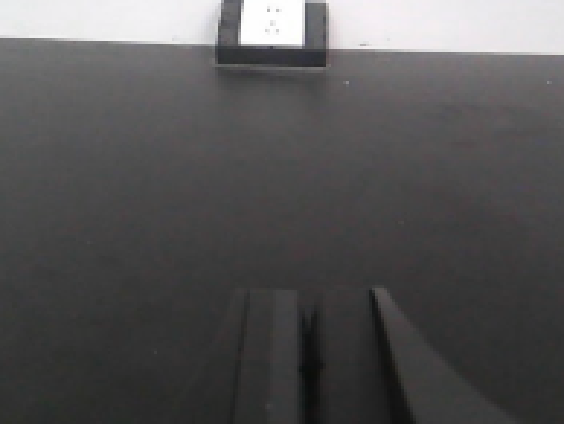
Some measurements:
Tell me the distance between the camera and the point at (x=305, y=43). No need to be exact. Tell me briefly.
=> Approximately 76 cm.
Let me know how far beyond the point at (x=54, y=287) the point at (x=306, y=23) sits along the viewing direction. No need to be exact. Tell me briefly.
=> Close to 39 cm.
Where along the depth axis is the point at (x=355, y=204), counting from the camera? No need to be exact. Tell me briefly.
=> Maybe 48 cm.
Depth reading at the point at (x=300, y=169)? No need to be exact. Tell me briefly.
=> Maybe 53 cm.
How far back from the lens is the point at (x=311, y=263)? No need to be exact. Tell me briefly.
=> Roughly 41 cm.
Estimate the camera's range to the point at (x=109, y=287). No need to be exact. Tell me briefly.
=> Somewhere near 39 cm.
